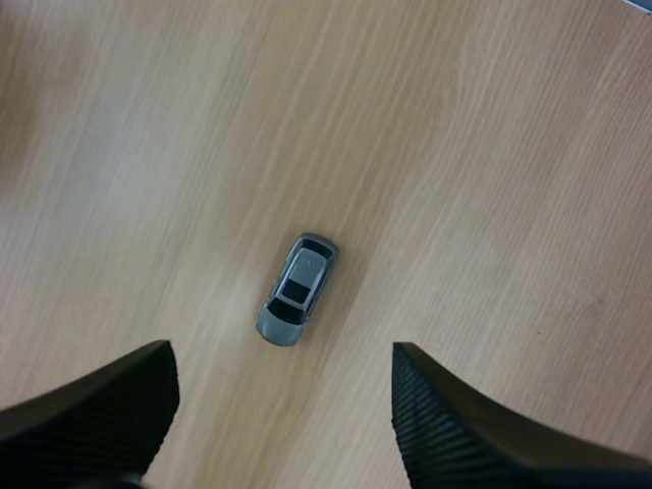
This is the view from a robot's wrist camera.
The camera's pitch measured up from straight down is 7°.
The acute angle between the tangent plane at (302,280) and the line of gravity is 85°.
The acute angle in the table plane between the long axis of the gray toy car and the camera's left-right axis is 64°.
